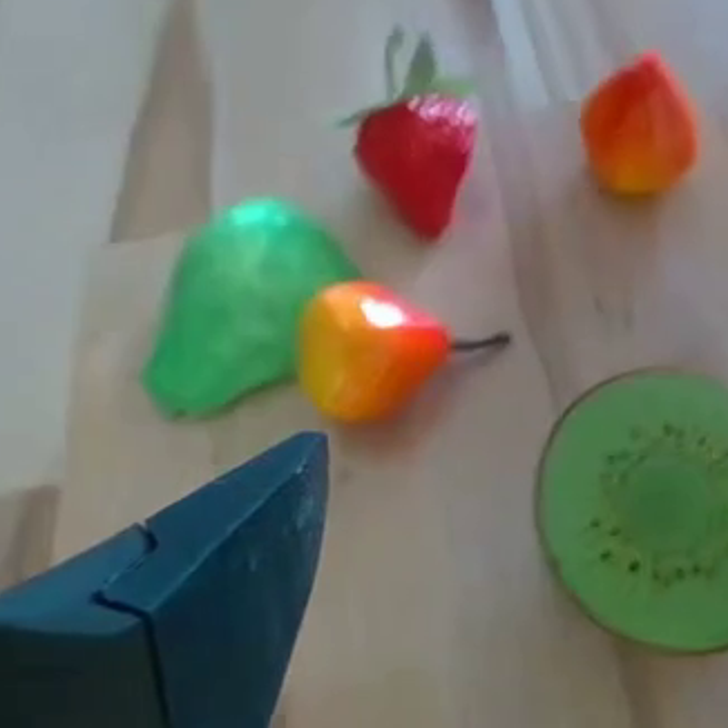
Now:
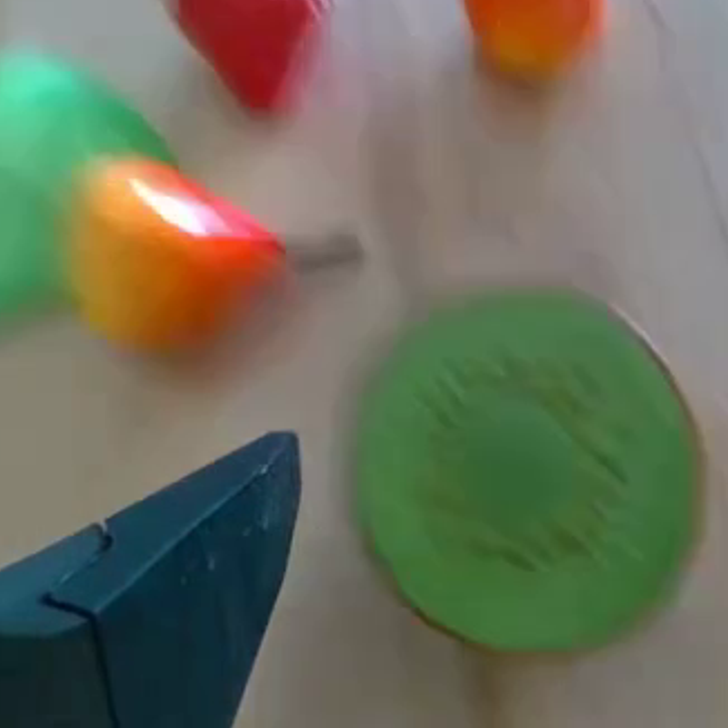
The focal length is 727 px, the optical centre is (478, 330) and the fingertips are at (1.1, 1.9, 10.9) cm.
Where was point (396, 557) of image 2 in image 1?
[575, 574]
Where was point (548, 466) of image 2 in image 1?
[687, 504]
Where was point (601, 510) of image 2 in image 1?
[727, 537]
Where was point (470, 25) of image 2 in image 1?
[592, 163]
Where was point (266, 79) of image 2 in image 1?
[435, 210]
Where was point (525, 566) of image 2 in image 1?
[669, 580]
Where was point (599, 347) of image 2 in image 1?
[726, 413]
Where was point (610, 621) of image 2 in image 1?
out of view
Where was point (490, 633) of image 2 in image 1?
[641, 632]
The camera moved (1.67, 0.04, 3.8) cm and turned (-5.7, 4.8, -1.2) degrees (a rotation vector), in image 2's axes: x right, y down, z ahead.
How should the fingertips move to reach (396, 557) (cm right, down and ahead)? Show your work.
In image 1: (575, 574)
Lens distortion: small
Without the rotation = (575, 574) rotated by (5.7, -4.8, 1.2) degrees = (507, 496)
Parallax in x = 507 - 396 = 111 px
Pixels from centre = 507 - 478 = 29 px
Depth = (focal length · move right - pixels from centre · move ahead) / parallax = (727 · 1.67 - 29 · 3.8) / 111 = (1214.09 - 110.2) / 111 = 1103.89 / 111 = 9.9 cm
Right of the camera = (x - centre x) · depth / focal length = (396 - 478) · 9.9 / 727 = -1.1 cm
Down from the camera = (y - centre y) · depth / focal length = (557 - 330) · 9.9 / 727 = 3.1 cm
From the fingertips = (right, down, depth) - fingertips = (-1.1, 3.1, 9.9) - (1.1, 1.9, 10.9) = (-2.2, 1.2, -1.0) cm
If I closed now, would that point be between the fingertips? maybe
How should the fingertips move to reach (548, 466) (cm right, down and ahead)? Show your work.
In image 1: (687, 504)
Lens distortion: small
Without the rotation = (687, 504) rotated by (5.7, -4.8, 1.2) degrees = (616, 430)
Parallax in x = 616 - 548 = 68 px
Pixels from centre = 616 - 478 = 138 px
Depth = (focal length · move right - pixels from centre · move ahead) / parallax = (727 · 1.67 - 138 · 3.8) / 68 = (1214.09 - 524.4) / 68 = 689.69 / 68 = 10.1 cm
Right of the camera = (x - centre x) · depth / focal length = (548 - 478) · 10.1 / 727 = 1.0 cm
Down from the camera = (y - centre y) · depth / focal length = (466 - 330) · 10.1 / 727 = 1.9 cm
From the fingertips = (right, down, depth) - fingertips = (1.0, 1.9, 10.1) - (1.1, 1.9, 10.9) = (-0.1, 0.0, -0.8) cm
If I closed now, would that point be between the fingertips? yes
